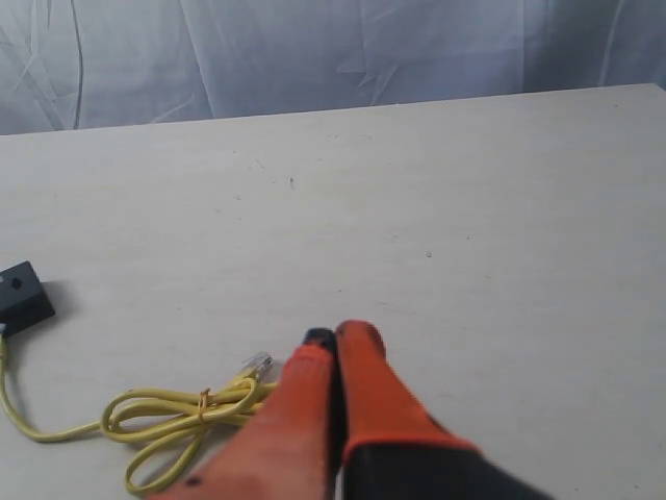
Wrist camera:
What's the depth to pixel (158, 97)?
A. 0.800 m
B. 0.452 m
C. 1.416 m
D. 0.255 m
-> A
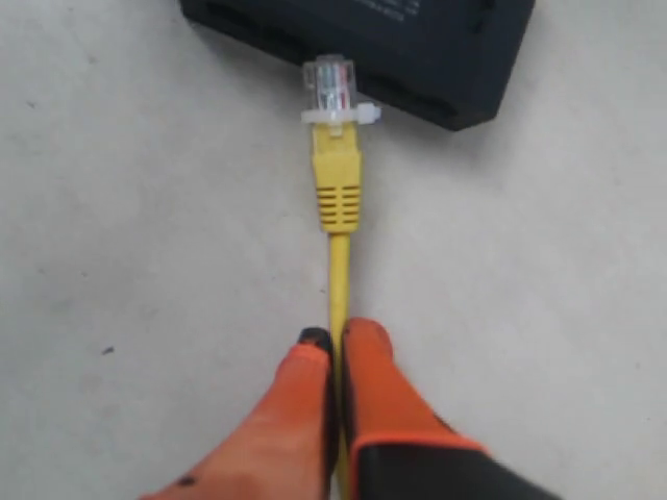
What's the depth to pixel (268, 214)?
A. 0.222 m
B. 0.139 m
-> B
